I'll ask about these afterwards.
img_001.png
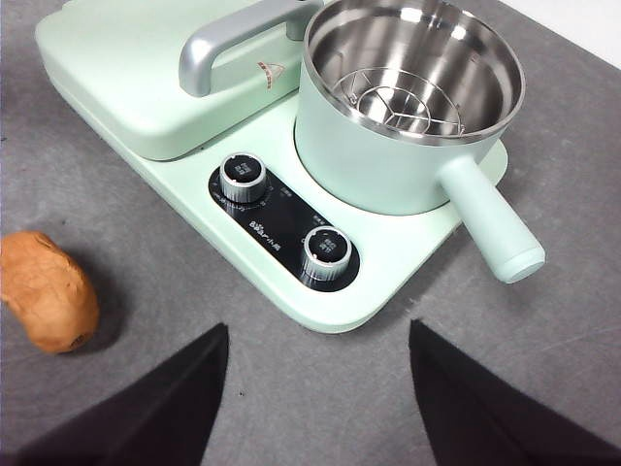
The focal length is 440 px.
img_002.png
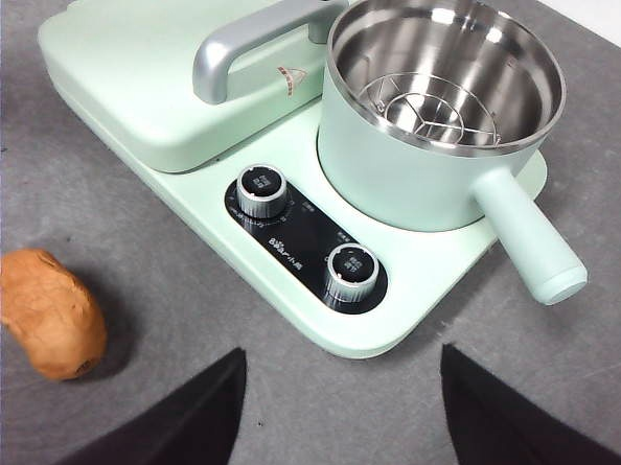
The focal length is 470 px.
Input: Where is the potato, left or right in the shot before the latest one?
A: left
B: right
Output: A
